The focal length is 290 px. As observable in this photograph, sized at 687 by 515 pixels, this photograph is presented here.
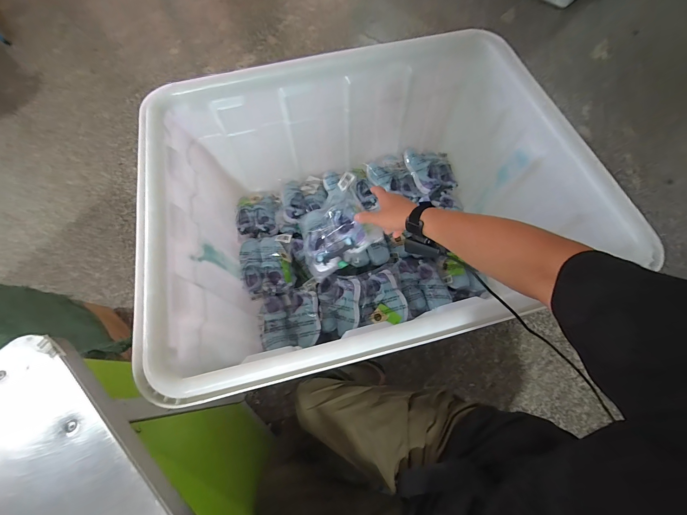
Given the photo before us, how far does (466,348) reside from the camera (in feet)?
3.754

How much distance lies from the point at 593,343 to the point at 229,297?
2.657 feet

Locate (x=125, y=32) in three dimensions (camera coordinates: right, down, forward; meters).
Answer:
(-1.493, -1.544, 1.988)

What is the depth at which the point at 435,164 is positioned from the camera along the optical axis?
1022 mm

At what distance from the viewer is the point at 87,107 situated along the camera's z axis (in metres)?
1.737

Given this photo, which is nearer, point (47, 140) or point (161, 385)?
point (161, 385)

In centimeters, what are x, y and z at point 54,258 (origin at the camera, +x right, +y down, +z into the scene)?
(-125.5, 0.3, 126.0)

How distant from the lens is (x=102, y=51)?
1885 millimetres

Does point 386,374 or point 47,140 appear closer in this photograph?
point 386,374

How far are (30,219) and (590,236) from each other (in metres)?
2.098

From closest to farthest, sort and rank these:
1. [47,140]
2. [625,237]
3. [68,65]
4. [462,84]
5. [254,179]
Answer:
[625,237] < [462,84] < [254,179] < [47,140] < [68,65]

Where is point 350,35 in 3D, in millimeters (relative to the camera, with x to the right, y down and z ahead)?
(41, -1368, 1782)

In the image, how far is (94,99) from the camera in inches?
69.15

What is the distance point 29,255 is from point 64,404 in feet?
4.509

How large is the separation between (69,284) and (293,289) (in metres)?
1.089

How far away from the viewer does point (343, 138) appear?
97.4cm

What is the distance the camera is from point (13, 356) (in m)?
0.444

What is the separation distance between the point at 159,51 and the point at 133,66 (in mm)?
196

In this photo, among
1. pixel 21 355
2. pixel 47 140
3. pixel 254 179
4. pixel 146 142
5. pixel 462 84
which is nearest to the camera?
pixel 21 355

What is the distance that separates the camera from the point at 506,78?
0.734 meters

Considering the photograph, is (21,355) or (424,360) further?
(424,360)

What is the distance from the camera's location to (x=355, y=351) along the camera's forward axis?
20.18 inches

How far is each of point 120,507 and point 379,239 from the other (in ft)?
1.896
